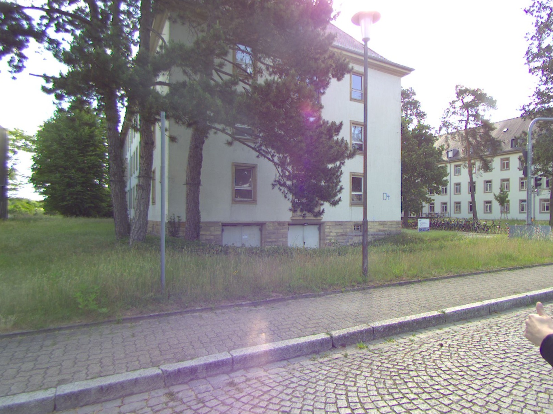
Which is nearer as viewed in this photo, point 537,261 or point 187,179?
point 537,261

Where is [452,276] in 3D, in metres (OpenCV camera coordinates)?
(4.01, 1.52, 7.53)

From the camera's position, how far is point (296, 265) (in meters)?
7.68

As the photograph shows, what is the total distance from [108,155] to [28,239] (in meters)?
4.36

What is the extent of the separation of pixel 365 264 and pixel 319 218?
14.4 metres

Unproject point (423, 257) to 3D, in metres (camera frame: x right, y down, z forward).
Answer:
(4.16, 1.37, 9.37)

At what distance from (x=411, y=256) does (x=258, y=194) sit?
12.7 meters

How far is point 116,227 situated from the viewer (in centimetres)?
1404

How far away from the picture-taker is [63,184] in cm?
4270

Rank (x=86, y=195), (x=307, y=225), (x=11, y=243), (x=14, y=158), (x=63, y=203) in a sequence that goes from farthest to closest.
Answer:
(x=14, y=158), (x=86, y=195), (x=63, y=203), (x=307, y=225), (x=11, y=243)

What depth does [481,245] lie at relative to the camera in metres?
11.3

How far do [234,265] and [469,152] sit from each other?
53218 millimetres

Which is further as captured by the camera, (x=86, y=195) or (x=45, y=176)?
(x=86, y=195)

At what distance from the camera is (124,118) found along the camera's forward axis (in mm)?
8947

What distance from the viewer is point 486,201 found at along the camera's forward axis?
58.7 meters

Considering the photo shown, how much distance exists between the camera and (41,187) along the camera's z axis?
147 feet

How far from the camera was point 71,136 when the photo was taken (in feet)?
150

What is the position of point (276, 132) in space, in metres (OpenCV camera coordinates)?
(0.01, -2.43, 11.56)

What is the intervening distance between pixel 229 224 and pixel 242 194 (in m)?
3.87

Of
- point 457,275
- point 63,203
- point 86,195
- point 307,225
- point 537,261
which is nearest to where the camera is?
point 457,275

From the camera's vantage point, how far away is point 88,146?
4535 centimetres

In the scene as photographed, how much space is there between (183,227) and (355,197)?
54.0 ft

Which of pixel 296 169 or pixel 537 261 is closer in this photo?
pixel 537 261
